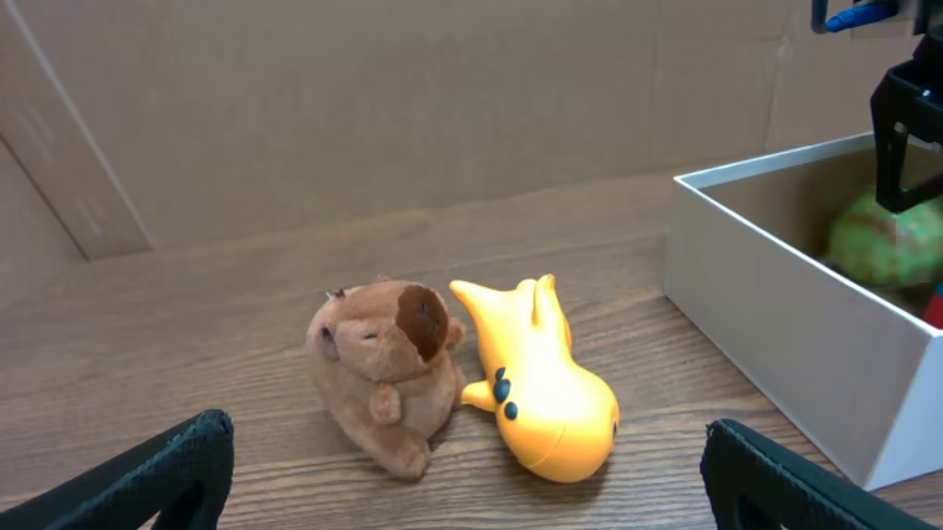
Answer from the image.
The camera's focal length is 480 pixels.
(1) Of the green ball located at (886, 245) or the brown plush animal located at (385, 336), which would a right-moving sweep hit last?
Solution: the green ball
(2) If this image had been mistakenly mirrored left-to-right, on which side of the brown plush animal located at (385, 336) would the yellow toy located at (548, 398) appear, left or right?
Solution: left
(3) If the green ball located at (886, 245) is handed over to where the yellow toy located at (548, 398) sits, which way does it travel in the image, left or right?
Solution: left
